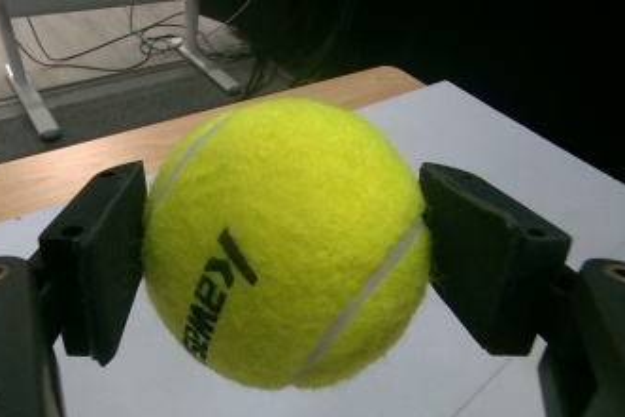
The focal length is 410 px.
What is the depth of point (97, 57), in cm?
196.6
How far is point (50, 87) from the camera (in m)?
1.722
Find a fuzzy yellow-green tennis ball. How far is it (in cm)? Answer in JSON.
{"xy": [286, 238], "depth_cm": 6.1}
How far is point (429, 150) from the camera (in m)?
0.481
